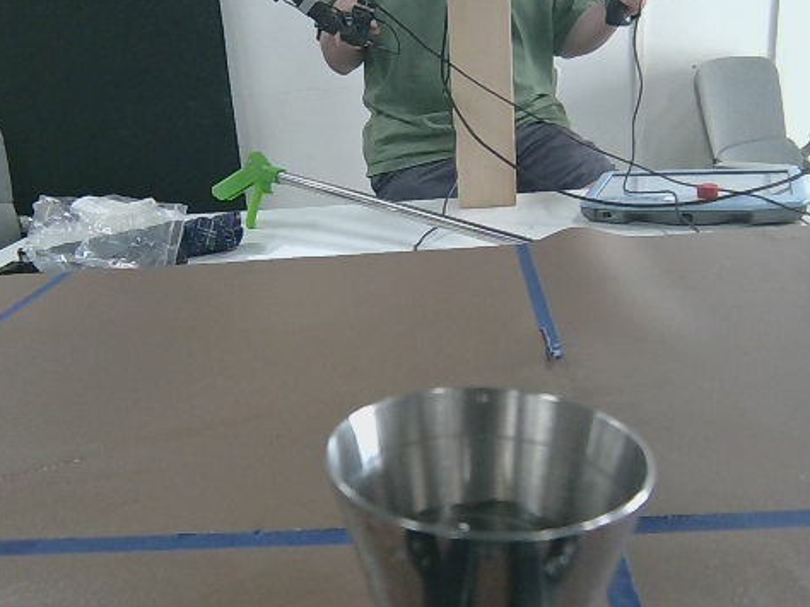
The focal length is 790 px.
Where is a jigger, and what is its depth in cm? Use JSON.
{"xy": [462, 563], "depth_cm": 16.7}
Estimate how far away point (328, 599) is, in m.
0.276
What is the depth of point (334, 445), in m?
0.201
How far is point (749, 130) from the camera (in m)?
2.331
